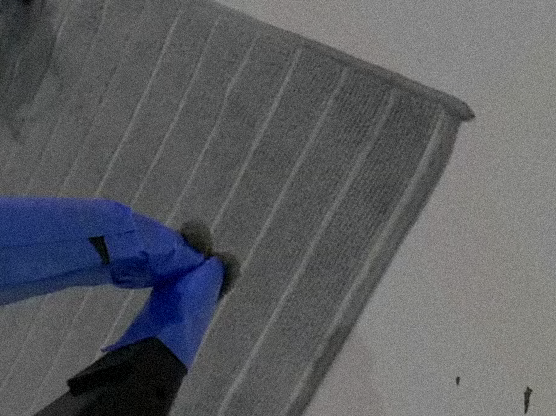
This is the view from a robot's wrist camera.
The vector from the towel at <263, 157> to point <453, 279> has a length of 90 millimetres.
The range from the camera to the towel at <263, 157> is 236 millimetres.
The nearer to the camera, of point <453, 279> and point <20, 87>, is point <453, 279>.
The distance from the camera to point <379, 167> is 215 millimetres.
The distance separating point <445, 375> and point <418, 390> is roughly 12 millimetres.
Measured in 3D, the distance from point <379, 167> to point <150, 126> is 114 millimetres.
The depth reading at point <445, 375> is 206 millimetres.
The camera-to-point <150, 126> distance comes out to 263 millimetres.
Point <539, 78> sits 196 millimetres from the camera.
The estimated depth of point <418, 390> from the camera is 210 millimetres.
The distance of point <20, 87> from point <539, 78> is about 262 millimetres.
